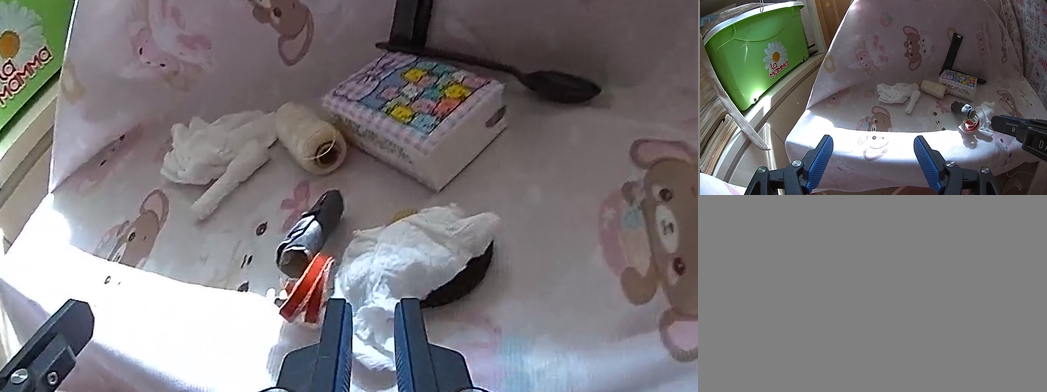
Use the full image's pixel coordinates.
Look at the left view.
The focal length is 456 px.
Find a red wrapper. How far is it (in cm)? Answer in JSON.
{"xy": [308, 281], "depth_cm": 14.9}
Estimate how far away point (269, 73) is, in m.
0.28
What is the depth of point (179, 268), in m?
0.21
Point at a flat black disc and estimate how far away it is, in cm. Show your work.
Location: (465, 277)
Opposite edges: (431, 307), (492, 257)
Size in the image = √((492 − 431)² + (307 − 257)²) = 79 px
True size ≈ 2.8 cm
Distance from the camera = focal length × true size / size in the image = 456 × 2.8 / 79 = 16.2 cm
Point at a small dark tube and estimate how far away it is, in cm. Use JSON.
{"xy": [308, 231], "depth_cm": 15.9}
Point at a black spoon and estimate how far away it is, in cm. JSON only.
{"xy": [521, 75], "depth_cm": 21.3}
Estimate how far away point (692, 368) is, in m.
0.11
